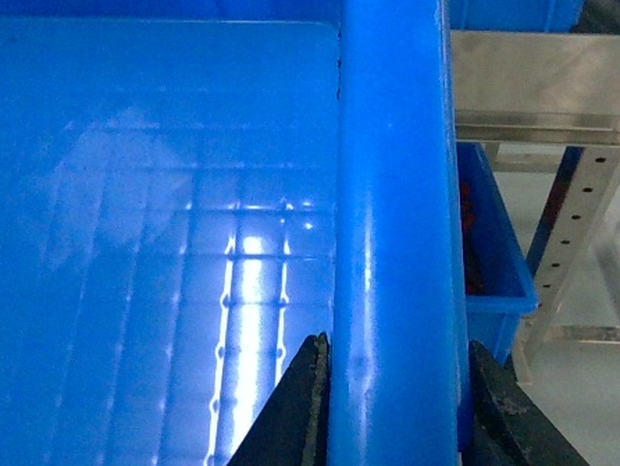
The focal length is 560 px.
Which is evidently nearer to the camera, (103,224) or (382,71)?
(382,71)

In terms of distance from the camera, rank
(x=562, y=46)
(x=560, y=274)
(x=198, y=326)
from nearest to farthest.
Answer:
(x=198, y=326), (x=562, y=46), (x=560, y=274)

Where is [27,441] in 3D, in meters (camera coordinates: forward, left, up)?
(0.219, 0.109, -0.081)

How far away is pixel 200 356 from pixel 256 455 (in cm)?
16.5

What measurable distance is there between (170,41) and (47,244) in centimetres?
11.9

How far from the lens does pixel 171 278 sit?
0.788ft

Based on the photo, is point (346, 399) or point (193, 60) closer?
point (346, 399)

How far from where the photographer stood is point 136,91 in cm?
27.7

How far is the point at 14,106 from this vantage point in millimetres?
277

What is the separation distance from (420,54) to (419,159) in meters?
0.019

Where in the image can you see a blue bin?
(495, 266)

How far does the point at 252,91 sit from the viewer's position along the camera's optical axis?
27.4 cm

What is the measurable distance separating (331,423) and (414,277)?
23 mm

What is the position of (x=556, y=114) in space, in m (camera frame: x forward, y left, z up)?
(0.512, -0.233, 0.112)

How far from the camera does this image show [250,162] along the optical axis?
0.850ft

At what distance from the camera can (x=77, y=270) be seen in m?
0.244

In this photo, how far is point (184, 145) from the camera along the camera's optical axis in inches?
10.41

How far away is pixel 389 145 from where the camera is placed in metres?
0.086
